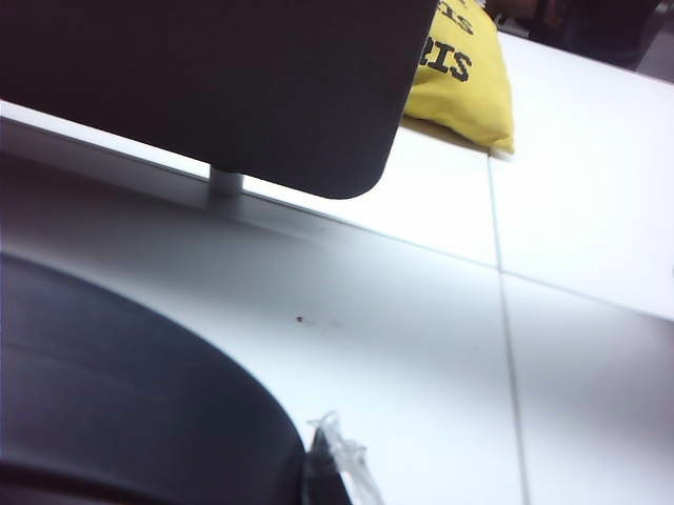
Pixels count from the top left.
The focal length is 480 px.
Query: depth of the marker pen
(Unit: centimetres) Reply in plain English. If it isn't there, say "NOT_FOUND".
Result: NOT_FOUND
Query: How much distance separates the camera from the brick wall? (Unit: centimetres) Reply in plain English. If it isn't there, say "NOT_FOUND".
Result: NOT_FOUND
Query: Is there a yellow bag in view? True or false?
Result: True
